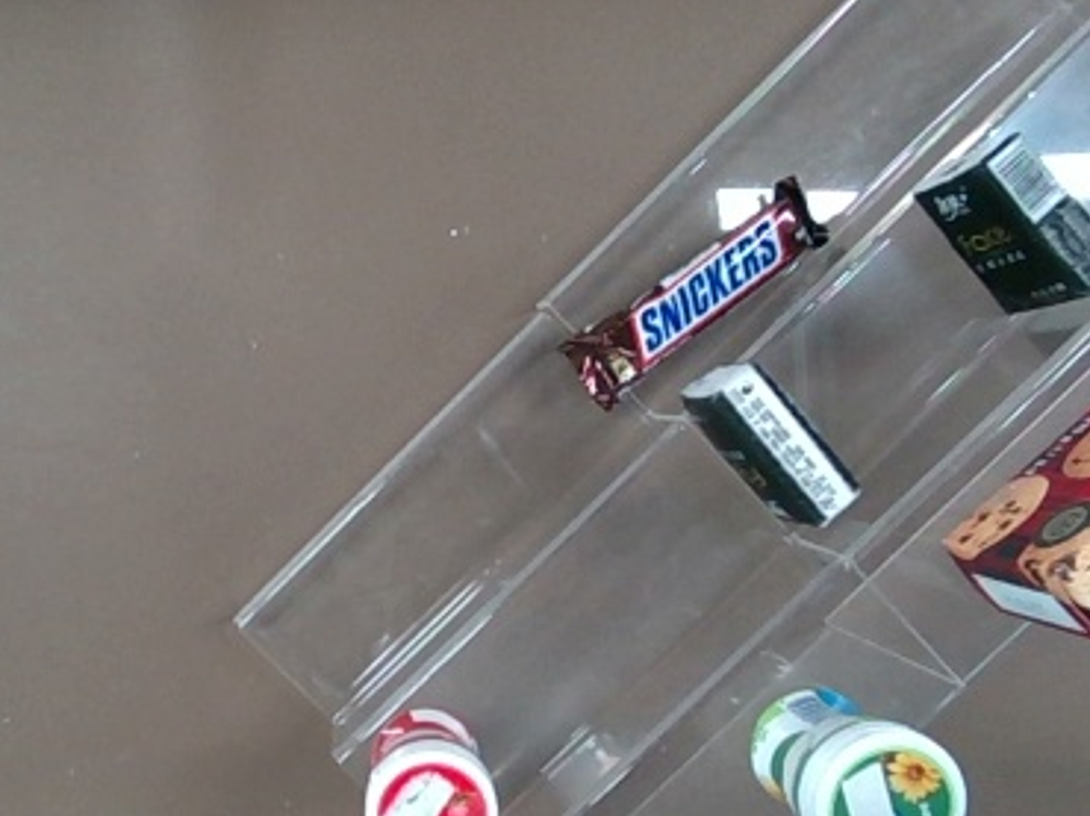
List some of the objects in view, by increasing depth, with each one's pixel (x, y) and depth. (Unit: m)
- chocolate candy bar: [755, 428]; 0.460 m
- chocolate candy bar: [611, 354]; 0.527 m

